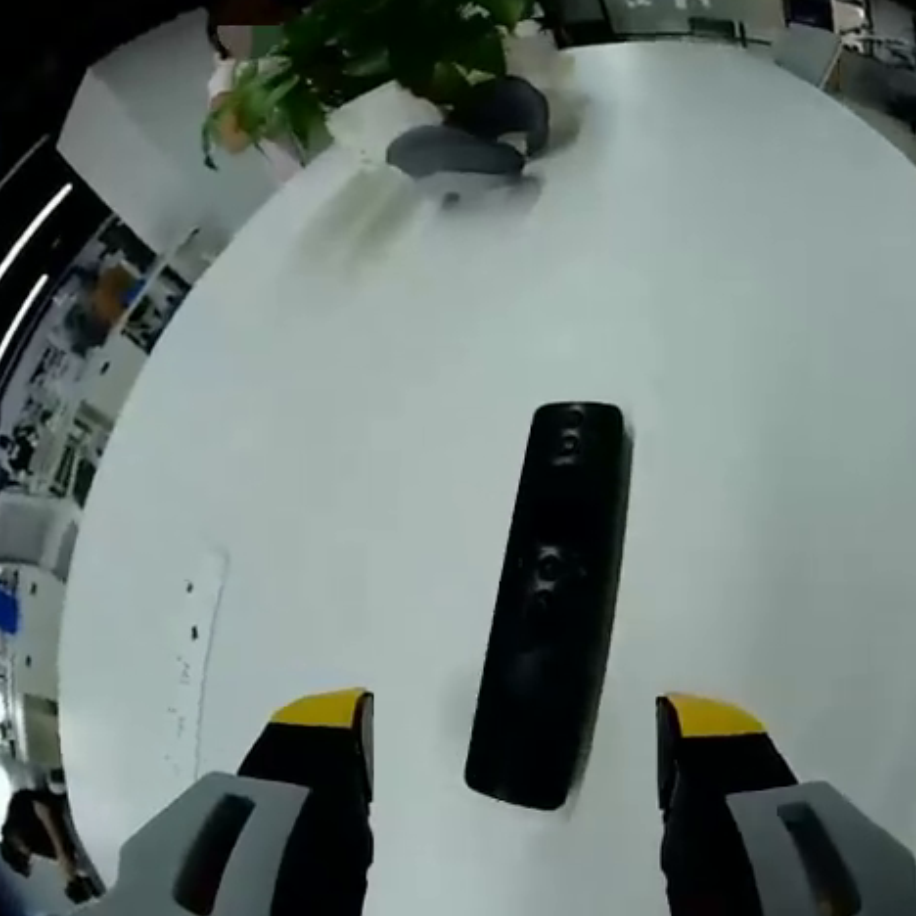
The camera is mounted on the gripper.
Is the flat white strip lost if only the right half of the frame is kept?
yes
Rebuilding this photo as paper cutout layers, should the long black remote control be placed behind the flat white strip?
no
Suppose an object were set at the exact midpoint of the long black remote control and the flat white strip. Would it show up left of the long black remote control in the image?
yes
